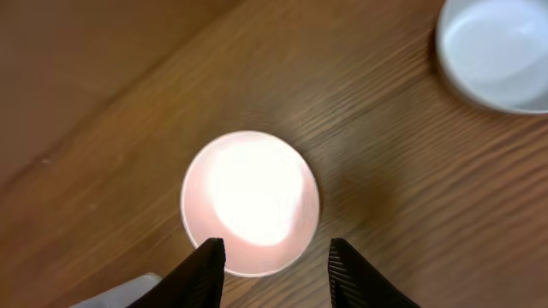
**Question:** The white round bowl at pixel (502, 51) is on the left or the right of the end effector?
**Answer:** right

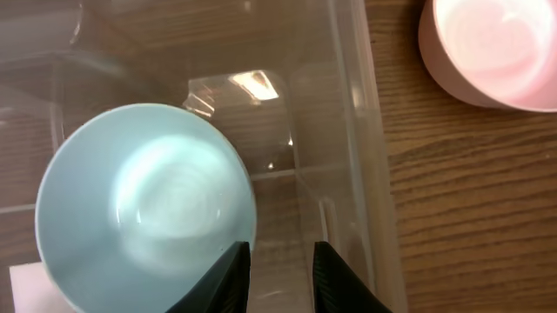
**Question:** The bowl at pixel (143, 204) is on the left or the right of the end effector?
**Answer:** left

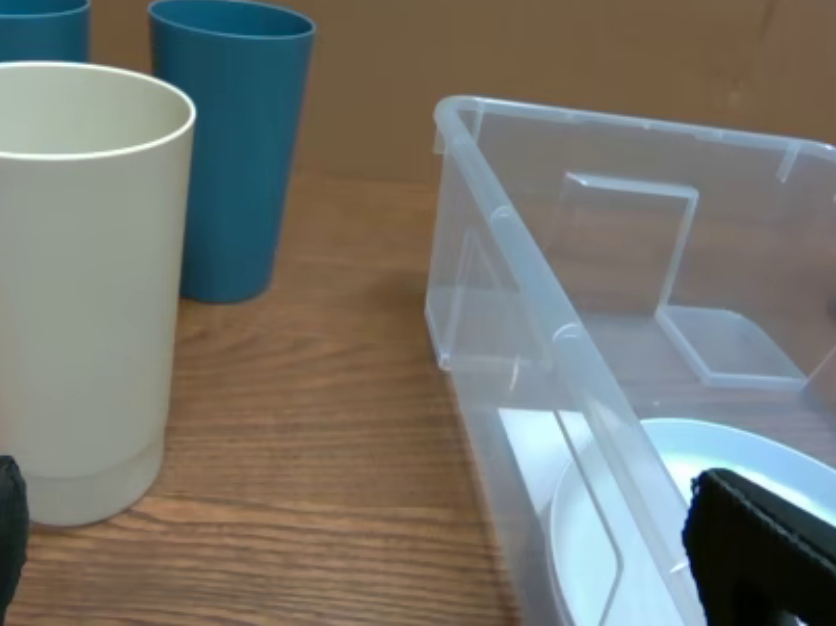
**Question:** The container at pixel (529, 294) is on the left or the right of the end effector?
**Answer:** right

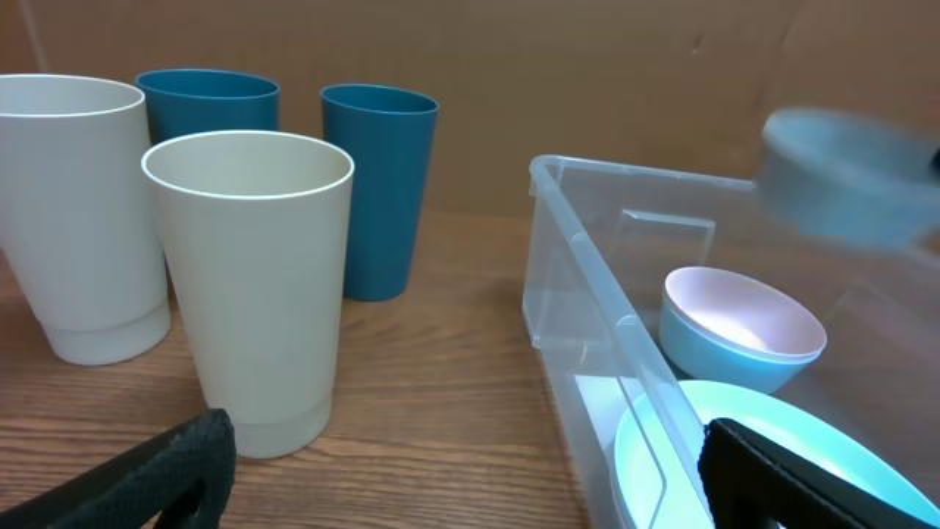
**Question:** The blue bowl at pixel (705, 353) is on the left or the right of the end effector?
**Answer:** right

